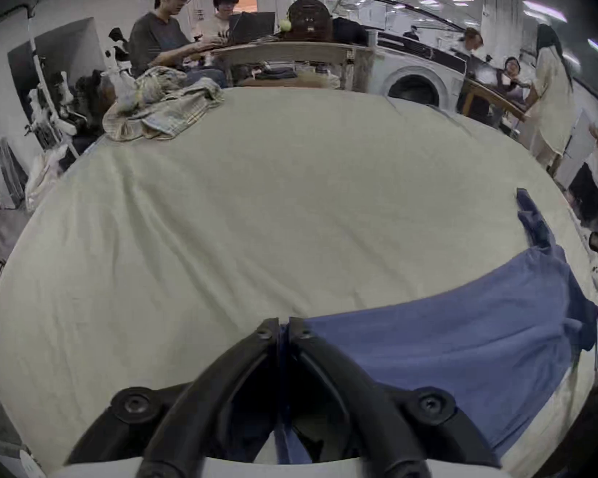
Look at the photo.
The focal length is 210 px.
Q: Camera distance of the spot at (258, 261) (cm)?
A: 19.9 cm.
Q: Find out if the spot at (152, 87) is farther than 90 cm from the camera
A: No.
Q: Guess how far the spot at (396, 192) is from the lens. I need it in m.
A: 0.268 m.
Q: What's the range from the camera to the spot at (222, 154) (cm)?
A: 30.9 cm.
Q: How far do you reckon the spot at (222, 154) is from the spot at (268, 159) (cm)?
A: 8.2 cm.
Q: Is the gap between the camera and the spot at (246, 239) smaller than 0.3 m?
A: Yes.
